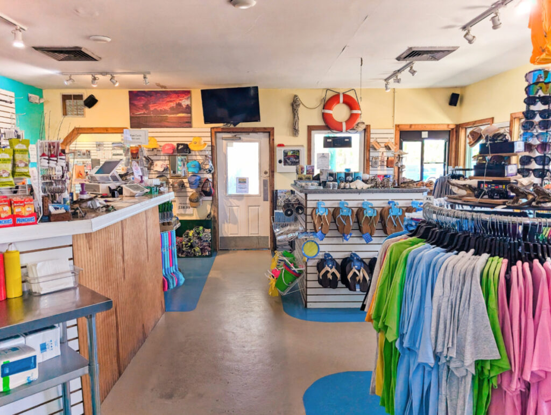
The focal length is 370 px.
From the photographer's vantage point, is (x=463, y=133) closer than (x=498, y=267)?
No

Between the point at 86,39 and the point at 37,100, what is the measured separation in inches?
118

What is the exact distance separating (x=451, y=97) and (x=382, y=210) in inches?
154

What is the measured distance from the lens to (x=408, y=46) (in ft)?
14.2

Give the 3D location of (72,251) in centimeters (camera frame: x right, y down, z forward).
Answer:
(-117, 25, 214)

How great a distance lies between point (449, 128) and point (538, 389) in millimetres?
6043

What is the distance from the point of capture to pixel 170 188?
654cm

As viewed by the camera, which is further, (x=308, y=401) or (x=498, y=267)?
(x=308, y=401)

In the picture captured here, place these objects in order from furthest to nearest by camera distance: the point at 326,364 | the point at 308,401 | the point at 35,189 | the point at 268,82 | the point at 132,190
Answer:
the point at 268,82
the point at 132,190
the point at 326,364
the point at 308,401
the point at 35,189

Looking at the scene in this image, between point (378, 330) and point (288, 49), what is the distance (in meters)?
3.51

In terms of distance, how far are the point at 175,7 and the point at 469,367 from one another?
10.9ft

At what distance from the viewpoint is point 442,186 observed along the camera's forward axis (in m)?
4.57

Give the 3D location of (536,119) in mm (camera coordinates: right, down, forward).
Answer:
(1745, -591, 2480)

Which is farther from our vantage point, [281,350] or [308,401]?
[281,350]

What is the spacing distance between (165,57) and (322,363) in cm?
395

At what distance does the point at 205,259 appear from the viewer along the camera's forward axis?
20.5ft

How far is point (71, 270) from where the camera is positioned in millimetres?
1790

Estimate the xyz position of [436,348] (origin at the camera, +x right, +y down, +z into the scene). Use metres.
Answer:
(0.68, 0.60, 1.57)

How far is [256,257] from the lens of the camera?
6.30 meters

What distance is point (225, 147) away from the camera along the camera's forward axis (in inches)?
264

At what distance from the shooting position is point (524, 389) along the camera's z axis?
1.47 meters

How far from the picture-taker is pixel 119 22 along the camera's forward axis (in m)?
3.51

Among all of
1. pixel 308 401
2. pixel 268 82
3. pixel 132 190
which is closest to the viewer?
pixel 308 401
